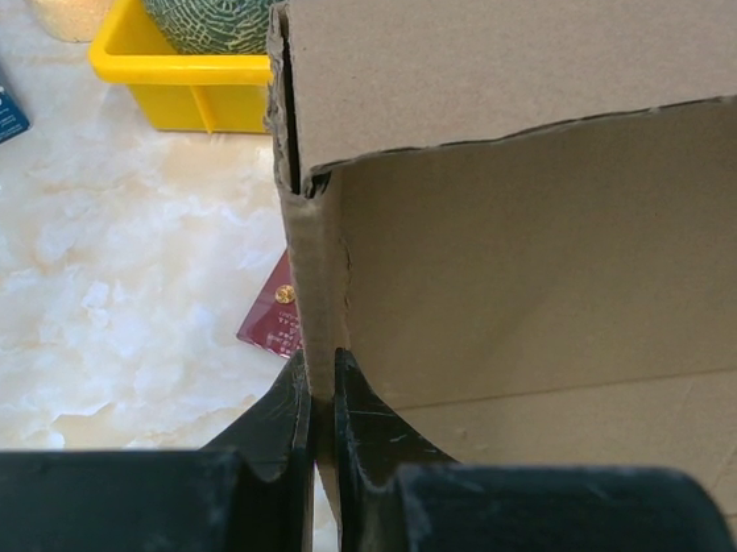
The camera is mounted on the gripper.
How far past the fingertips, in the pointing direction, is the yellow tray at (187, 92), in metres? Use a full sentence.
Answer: The forward offset of the yellow tray at (187, 92) from the gripper's fingertips along the gripper's axis is 0.201 metres.
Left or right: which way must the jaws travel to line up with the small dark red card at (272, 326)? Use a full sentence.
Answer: Horizontally, the small dark red card at (272, 326) is offset from the gripper to the left.
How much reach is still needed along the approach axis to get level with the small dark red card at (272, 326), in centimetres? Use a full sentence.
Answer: The remaining forward travel before the fingers are even with the small dark red card at (272, 326) is 7.6 centimetres.
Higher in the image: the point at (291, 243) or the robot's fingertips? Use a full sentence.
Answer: The point at (291, 243) is higher in the image.
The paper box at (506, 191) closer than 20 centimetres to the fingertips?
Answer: Yes
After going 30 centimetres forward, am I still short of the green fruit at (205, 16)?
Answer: No
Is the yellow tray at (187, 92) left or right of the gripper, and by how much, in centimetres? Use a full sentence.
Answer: The lateral shift required before the jaws line up with the yellow tray at (187, 92) is 8.1 centimetres to the left.
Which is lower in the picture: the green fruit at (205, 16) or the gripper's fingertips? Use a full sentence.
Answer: The gripper's fingertips are lower in the picture.
